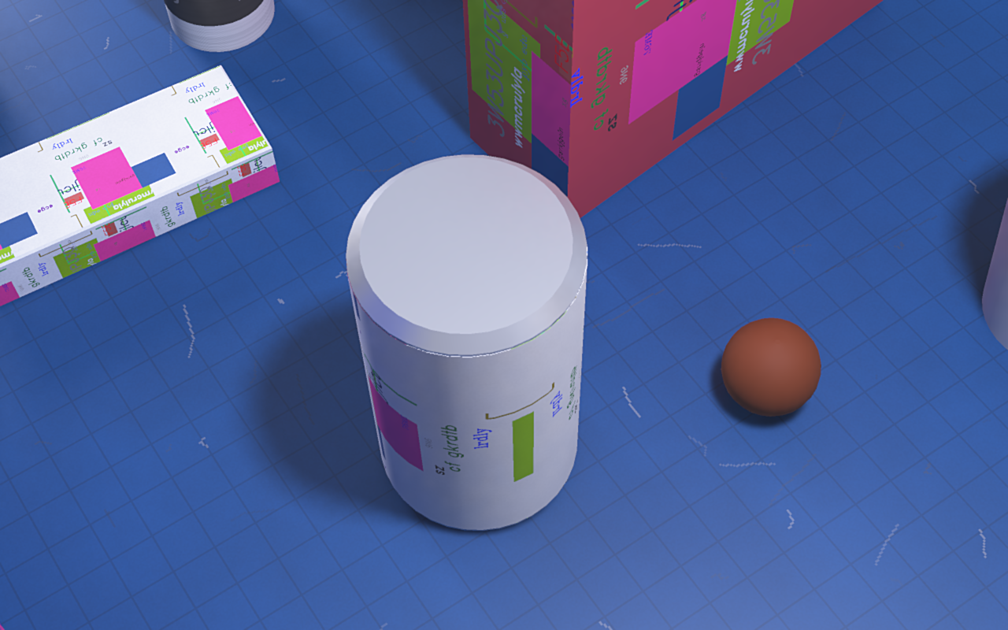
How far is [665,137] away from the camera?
0.572m

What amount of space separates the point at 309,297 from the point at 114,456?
8.8cm

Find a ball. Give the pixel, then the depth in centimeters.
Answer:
[771,367], 50.0 centimeters

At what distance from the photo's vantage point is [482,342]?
0.403 meters

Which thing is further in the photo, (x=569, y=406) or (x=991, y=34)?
(x=991, y=34)

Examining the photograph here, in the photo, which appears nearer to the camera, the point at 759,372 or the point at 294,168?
the point at 759,372

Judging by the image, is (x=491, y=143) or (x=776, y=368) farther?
(x=491, y=143)

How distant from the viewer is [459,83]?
60.4 cm

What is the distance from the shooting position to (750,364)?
1.648ft

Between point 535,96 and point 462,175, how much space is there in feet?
0.338

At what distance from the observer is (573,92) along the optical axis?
1.647ft

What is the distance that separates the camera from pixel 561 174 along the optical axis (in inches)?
21.37

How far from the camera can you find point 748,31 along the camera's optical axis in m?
0.559

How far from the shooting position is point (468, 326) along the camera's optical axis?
403mm

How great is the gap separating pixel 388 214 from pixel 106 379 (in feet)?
0.540

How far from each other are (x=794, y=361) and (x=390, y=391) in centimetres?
14.1

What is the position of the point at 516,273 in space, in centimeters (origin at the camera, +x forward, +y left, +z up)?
(41.2, -0.3, 1.1)

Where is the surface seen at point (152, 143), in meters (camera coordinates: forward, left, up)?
(0.563, 0.129, 0.063)
